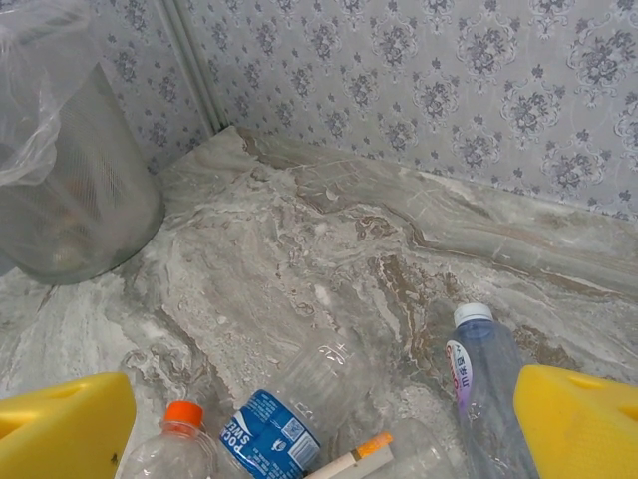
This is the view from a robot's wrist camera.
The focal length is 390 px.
Work out the vector from the gripper's fingertips to the bottle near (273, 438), giving x, y, z in m along the camera axes x right, y up, z backward.
(-0.034, -0.103, -0.176)

From the gripper's fingertips, what is the position of the QR code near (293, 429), in m? Axes: x right, y up, z backward.
(-0.020, -0.099, -0.182)

Using the camera's axis convention (x right, y up, z backward), give the vector in m that goes from the gripper's fingertips to the barcode label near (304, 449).
(-0.012, -0.113, -0.181)

